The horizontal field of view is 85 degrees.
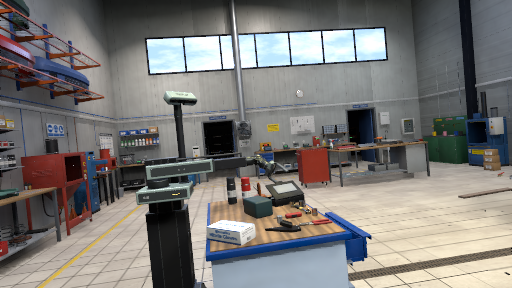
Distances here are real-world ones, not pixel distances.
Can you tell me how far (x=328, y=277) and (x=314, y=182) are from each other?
5.979 metres

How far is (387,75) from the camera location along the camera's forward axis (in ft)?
35.382

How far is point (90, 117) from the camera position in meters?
7.637

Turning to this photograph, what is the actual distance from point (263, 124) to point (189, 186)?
328.89 inches

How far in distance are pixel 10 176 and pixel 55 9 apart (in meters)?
4.118

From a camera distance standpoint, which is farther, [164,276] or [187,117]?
[187,117]

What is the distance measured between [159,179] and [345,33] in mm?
10398

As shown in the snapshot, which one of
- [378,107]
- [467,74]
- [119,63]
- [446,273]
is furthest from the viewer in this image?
[378,107]

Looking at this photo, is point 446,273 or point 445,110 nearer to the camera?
point 446,273

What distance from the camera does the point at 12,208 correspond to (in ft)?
14.958

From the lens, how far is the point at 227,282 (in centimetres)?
127.2

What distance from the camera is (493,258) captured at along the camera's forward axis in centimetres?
280.1

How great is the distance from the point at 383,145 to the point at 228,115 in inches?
204.44

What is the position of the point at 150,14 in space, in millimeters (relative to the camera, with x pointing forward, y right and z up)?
(9669, -3614, 4436)

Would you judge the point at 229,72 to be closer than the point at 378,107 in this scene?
Yes

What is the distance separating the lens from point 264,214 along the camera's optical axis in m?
1.687

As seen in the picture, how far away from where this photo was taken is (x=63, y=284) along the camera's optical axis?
3.103 metres

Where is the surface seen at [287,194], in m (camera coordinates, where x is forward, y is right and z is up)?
(1.965, 0.219, -0.352)

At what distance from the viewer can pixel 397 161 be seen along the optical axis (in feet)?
24.884

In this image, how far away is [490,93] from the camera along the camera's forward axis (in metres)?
8.072

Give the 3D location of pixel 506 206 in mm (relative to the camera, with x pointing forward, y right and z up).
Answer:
(4338, 3850, -961)

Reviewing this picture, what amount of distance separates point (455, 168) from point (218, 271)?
8.981 m

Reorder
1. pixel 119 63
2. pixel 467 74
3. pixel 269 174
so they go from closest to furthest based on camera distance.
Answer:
1. pixel 269 174
2. pixel 467 74
3. pixel 119 63
